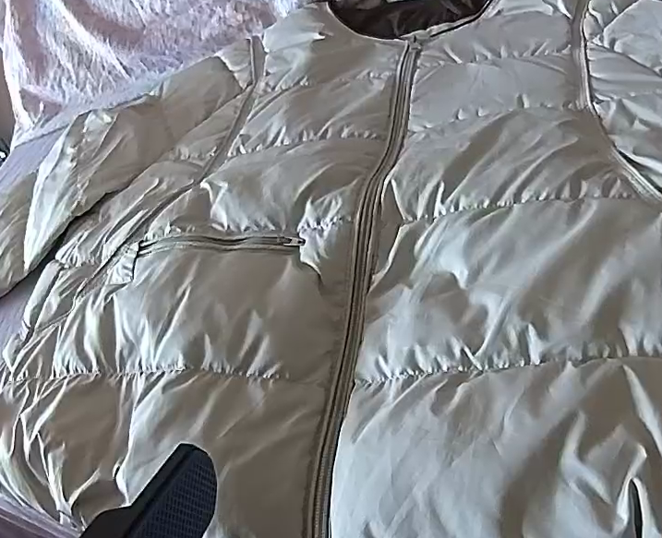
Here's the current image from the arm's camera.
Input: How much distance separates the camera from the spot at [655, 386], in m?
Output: Maybe 0.201m.
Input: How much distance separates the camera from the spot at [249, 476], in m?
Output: Maybe 0.249m.
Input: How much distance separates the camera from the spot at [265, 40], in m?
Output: Maybe 0.558m.
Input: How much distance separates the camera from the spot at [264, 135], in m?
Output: Maybe 0.442m.
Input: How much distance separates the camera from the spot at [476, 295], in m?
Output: Maybe 0.269m.
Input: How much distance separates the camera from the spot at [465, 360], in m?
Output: Maybe 0.248m.
